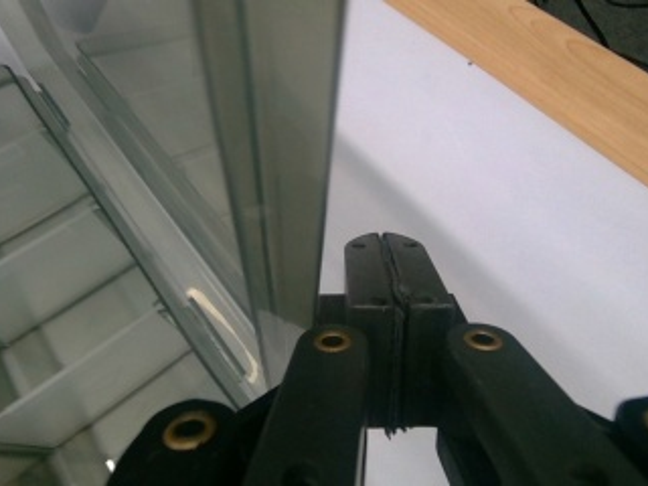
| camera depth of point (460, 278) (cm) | 18 |
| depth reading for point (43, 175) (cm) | 19 |
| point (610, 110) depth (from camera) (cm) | 24 |
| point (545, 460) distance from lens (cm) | 5 |
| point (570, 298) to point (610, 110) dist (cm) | 14 |
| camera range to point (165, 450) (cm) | 5 |
